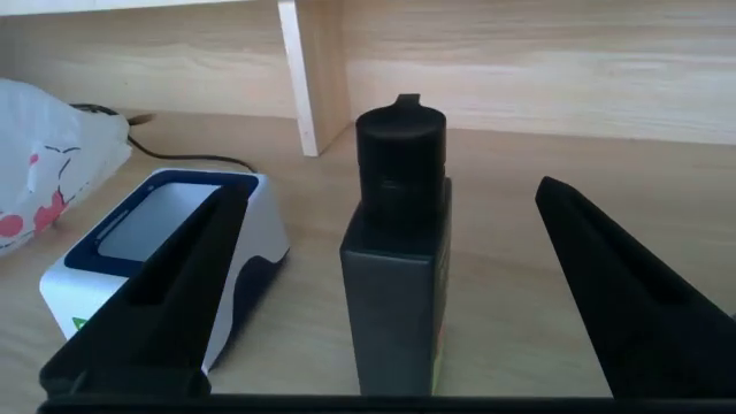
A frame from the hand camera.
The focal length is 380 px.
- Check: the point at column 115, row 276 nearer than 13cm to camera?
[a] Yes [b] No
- [b] No
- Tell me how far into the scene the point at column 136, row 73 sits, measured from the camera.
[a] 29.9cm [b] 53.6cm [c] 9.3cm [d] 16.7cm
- [b] 53.6cm
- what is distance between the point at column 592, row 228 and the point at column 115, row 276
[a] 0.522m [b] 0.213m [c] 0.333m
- [b] 0.213m
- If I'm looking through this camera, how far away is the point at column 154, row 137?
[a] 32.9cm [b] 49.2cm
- [b] 49.2cm
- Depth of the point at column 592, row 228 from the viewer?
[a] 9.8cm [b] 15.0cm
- [a] 9.8cm
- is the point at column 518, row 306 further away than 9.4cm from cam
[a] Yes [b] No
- [a] Yes
